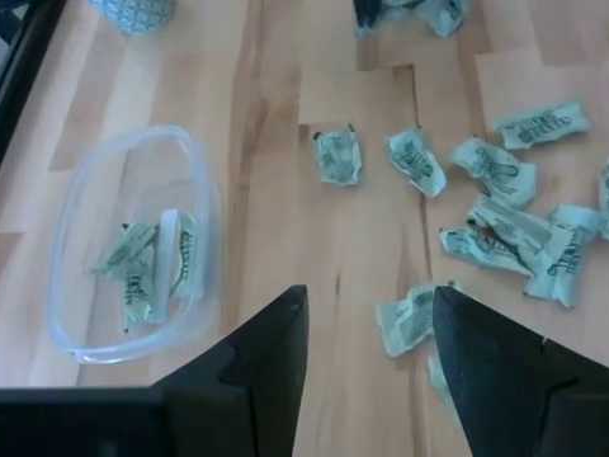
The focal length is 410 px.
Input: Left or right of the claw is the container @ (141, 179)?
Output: left
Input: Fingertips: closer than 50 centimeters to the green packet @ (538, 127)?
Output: Yes.
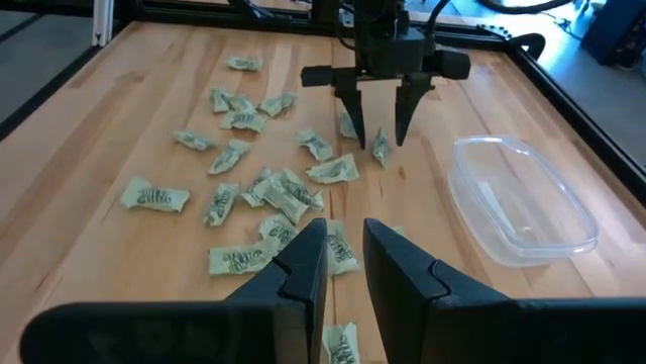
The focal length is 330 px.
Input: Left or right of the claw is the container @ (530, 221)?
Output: right
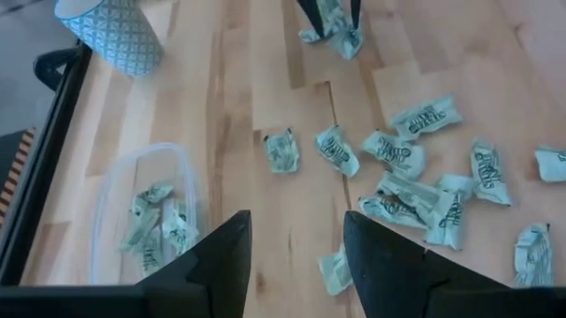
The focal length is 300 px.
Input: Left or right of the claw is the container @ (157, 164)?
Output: left
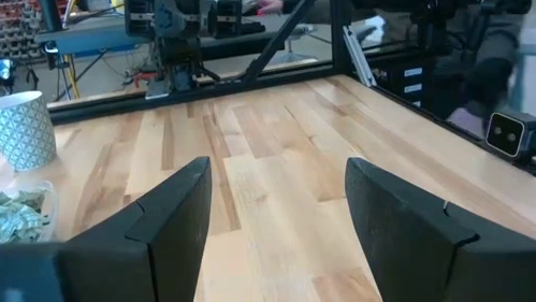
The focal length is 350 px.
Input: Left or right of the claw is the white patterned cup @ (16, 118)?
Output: left
